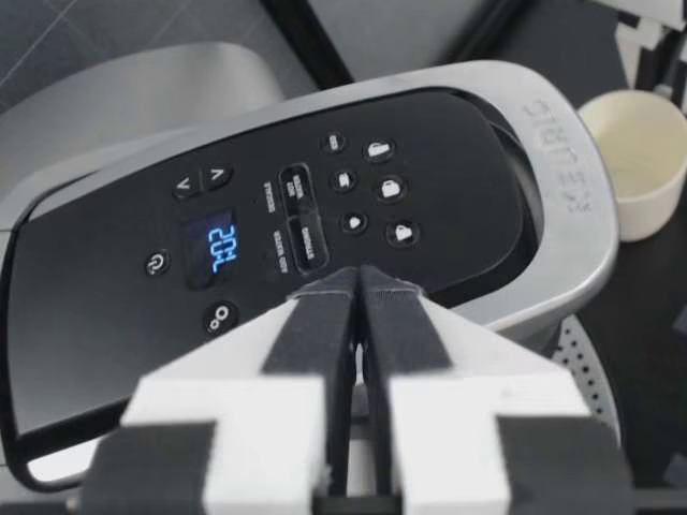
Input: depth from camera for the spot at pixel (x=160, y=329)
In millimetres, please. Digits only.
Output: 207
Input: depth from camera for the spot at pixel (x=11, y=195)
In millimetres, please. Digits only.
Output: 257
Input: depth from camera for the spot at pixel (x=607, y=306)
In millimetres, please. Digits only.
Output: 462
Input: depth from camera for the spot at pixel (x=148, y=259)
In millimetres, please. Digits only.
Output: 218
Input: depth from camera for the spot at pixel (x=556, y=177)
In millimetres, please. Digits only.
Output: 207
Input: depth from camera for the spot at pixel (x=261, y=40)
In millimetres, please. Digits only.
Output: 413
